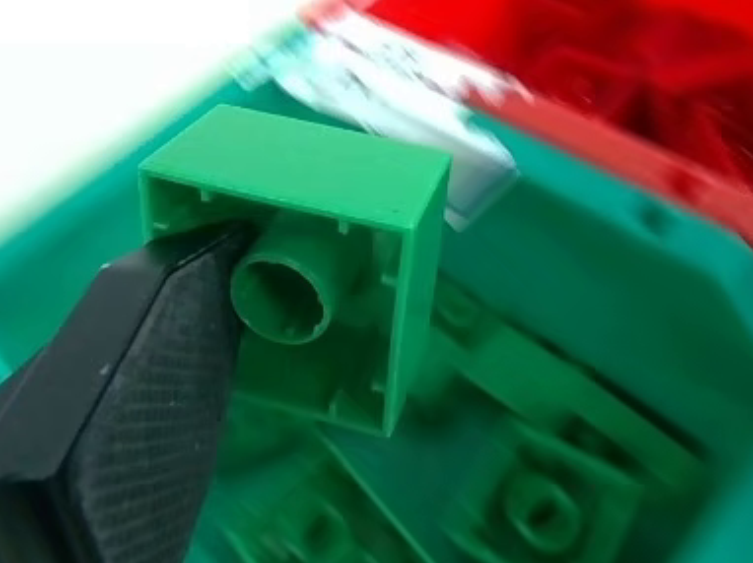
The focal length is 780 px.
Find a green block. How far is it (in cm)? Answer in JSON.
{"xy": [336, 278], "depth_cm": 9.5}
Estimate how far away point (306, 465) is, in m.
0.181
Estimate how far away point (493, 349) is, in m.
0.198
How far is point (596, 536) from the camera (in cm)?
15.9
